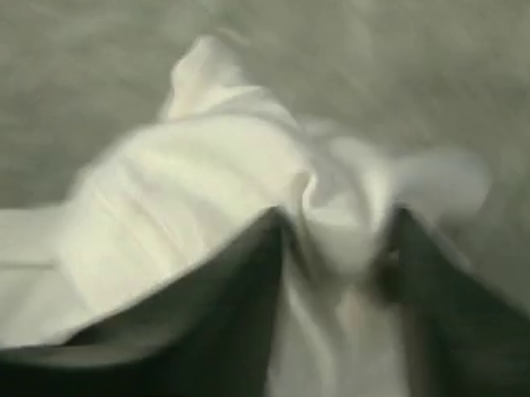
> Fingertips: closer than 0.12 m to the cloth near 167,196? (yes/no)
Yes.
